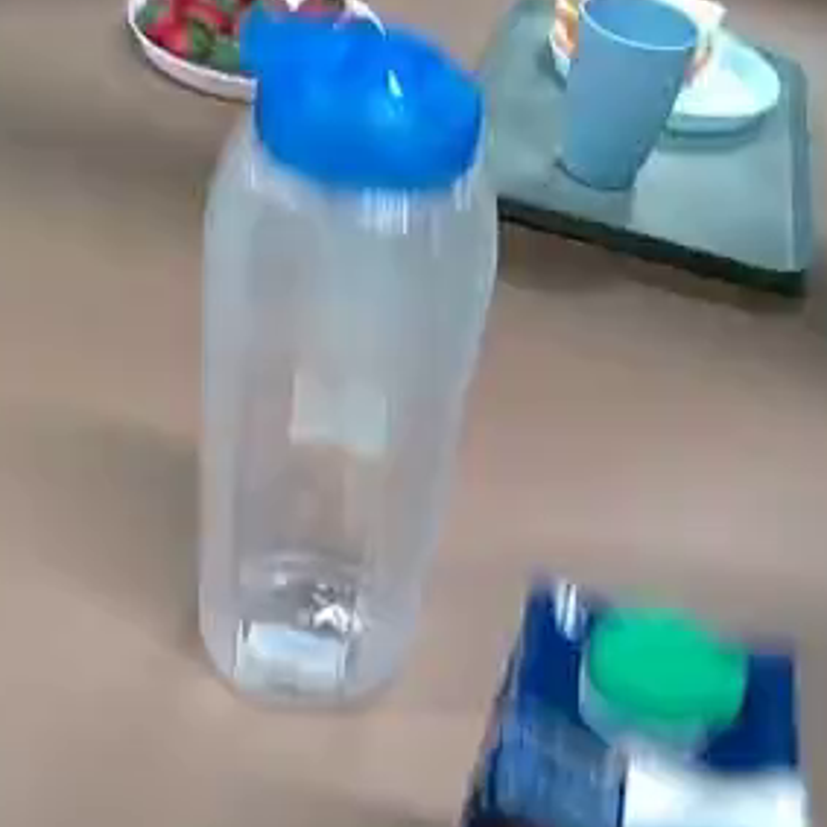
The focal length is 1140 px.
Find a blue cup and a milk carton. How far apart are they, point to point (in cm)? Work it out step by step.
Blue cup: pixel (635, 54), depth ≈ 68.1 cm
Milk carton: pixel (635, 808), depth ≈ 24.0 cm
Difference in the image plane ≈ 36.2 cm
Depth difference = 68.1 − 24.0 = 44.1 cm
Total distance = √(difference in the image plane² + depth difference²) = √(36.2² + 44.1²) = 57.1 cm
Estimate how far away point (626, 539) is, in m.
0.559
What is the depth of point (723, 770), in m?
0.247
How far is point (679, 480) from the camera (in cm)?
59.4
